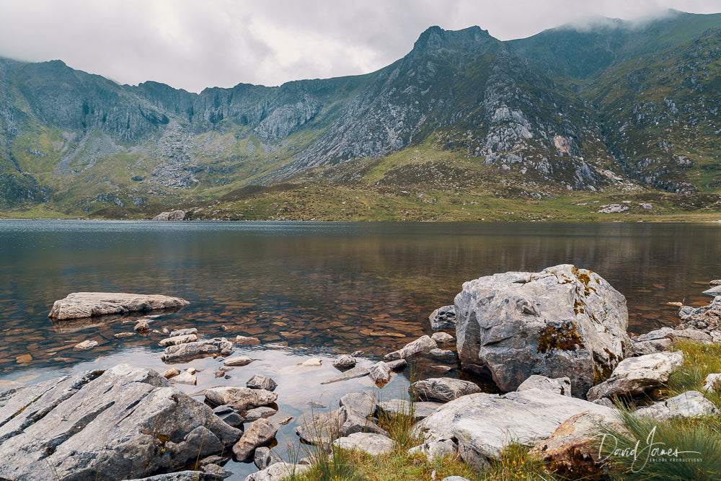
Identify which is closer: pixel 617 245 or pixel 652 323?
pixel 652 323

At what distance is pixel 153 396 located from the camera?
377 inches

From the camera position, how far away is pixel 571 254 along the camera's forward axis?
5916cm

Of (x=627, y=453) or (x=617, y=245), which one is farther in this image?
(x=617, y=245)

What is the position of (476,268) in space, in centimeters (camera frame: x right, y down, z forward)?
(1516, 366, 4459)

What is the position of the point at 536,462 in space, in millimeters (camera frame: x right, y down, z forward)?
(3054, 3863, 5957)

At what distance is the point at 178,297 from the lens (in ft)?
97.8

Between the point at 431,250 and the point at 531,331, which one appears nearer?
the point at 531,331

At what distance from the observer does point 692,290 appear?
105 feet

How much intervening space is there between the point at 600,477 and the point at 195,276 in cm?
4186

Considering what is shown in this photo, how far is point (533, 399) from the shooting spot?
28.9 feet

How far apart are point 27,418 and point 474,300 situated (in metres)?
16.2

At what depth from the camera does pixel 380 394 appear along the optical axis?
1334 centimetres

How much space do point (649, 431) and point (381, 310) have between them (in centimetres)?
2112

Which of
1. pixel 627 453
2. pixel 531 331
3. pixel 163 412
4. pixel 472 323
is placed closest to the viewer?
pixel 627 453

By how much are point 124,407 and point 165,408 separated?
45.2 inches

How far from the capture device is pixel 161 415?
9.19 metres

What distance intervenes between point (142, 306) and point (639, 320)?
35.4 m

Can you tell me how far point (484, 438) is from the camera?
22.5 ft

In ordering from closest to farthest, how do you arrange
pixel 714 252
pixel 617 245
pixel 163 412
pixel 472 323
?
1. pixel 163 412
2. pixel 472 323
3. pixel 714 252
4. pixel 617 245

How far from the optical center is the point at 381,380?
568 inches

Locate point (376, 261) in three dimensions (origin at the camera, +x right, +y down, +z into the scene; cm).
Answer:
(249, 321, 5250)

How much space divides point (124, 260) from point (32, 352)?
135 feet
